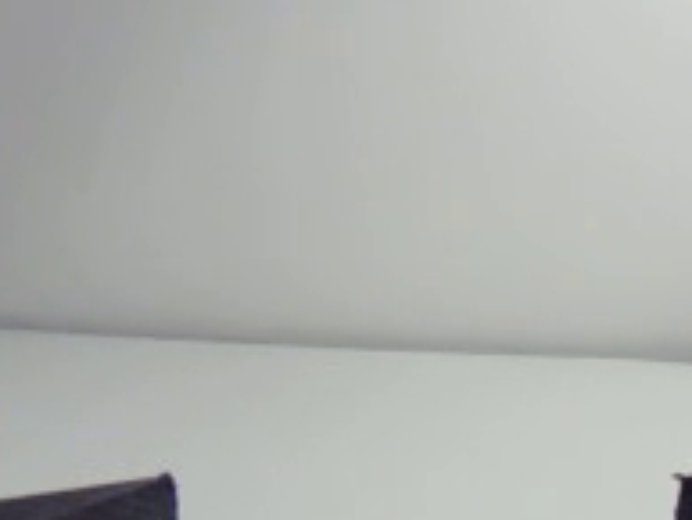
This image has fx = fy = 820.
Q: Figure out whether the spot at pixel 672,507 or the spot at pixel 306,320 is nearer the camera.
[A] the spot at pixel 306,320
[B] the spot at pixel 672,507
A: B
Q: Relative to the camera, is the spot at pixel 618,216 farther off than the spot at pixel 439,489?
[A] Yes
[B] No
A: A
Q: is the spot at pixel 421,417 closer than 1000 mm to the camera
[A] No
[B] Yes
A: B
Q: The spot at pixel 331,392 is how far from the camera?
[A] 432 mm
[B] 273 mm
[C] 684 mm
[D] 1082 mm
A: C
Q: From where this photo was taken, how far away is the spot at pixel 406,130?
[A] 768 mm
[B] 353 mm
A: A
